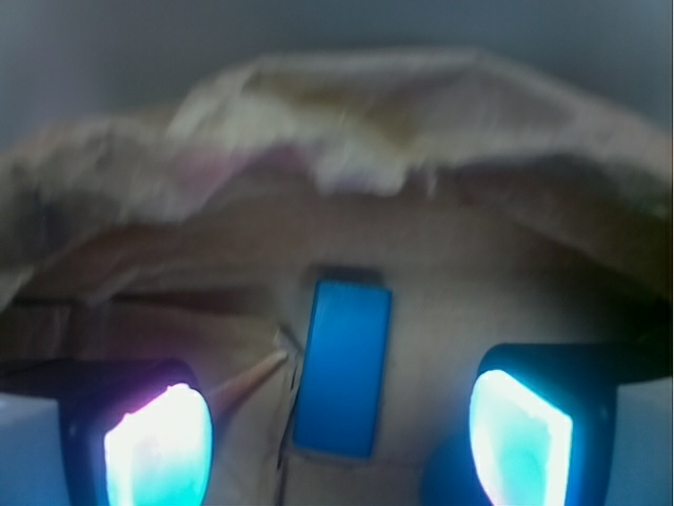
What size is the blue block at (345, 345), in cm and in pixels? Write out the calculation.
True span ≈ 6.6 cm
Endpoints: (330, 454), (355, 282)
Apparent span = √((355 - 330)² + (454 - 282)²) = 174 px
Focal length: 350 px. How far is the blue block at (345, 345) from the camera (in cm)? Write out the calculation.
Depth = focal length · true span / apparent span = 350 · 6.6 / 174 = 13.3 cm
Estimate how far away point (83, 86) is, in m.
0.183
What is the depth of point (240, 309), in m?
0.148
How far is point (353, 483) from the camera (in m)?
0.130
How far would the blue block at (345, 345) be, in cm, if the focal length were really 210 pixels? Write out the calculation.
Depth = focal length · true span / apparent span = 210 · 6.6 / 174 = 8.0 cm
